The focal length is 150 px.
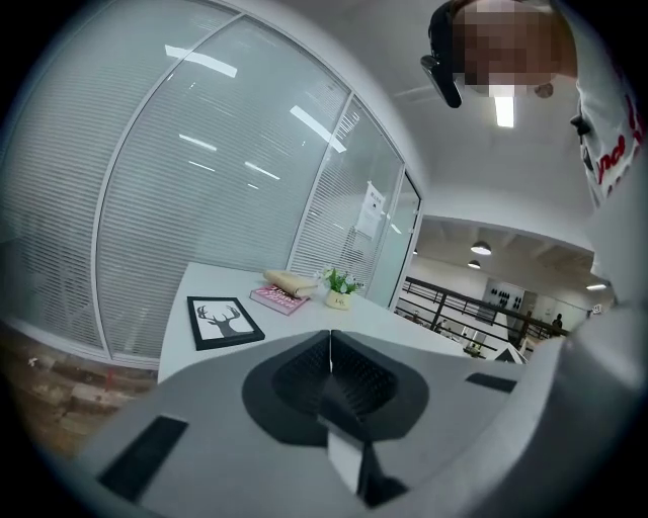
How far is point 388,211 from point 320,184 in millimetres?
990

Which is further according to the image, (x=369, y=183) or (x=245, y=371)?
(x=369, y=183)

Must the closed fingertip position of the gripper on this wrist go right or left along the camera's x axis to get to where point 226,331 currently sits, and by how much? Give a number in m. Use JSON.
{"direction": "left", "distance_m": 0.229}

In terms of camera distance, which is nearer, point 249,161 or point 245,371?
point 245,371

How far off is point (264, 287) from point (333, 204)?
795 millimetres

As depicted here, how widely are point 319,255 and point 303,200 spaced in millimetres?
409

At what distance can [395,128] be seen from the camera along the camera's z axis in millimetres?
1377

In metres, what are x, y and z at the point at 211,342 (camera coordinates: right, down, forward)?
(-0.222, 0.165, 0.231)

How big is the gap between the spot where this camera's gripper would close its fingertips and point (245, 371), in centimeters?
23.5

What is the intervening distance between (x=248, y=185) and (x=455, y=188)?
2.94 meters

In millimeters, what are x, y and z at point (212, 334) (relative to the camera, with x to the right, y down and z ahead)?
(-237, 160, 254)

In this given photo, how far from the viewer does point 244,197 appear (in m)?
0.72

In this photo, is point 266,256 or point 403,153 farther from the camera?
point 403,153

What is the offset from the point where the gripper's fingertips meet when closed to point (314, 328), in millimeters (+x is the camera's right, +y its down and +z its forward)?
(-44, 170, 344)

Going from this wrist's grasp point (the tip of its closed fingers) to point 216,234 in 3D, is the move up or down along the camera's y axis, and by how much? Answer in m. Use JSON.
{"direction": "up", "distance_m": 0.172}

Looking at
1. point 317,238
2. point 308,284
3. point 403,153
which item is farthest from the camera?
point 403,153

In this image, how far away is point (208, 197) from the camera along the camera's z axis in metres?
0.60

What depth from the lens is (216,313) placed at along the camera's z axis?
329 millimetres

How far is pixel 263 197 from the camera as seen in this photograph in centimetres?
78.4

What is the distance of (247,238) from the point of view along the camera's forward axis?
784 mm

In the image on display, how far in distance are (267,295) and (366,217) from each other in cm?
117.4

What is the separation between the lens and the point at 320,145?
90.5 cm

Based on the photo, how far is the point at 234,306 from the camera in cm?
39.9

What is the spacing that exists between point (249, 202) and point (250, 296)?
51.5 cm

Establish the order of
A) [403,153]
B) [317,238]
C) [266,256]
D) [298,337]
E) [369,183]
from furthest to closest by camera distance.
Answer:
[403,153] → [369,183] → [317,238] → [266,256] → [298,337]

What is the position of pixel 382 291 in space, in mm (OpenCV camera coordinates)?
(780, 479, 2015)

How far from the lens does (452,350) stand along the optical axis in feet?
1.57
